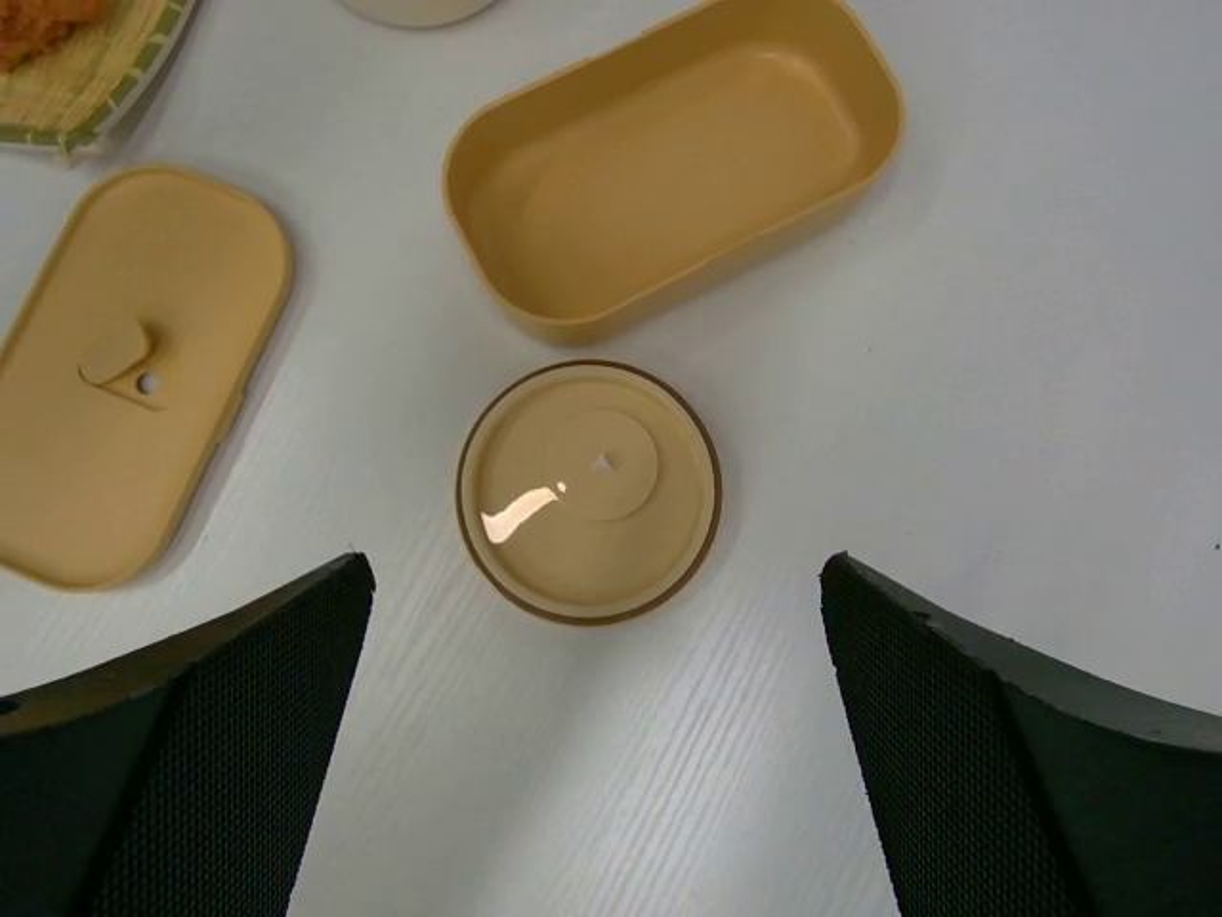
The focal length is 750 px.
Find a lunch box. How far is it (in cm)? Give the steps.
Location: (669, 172)
Endpoints: (473, 256), (883, 57)
Size in pixels = sqrt((883 - 473)^2 + (256 - 57)^2) = 456 px
Actual size ≈ 19.1 cm
Distance = focal length * actual size / size in pixels = 750 * 19.1 / 456 = 31.4 cm
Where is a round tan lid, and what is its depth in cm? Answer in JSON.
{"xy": [589, 491], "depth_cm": 31.2}
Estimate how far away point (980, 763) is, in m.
0.087
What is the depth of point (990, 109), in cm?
34.8
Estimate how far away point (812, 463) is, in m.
0.325
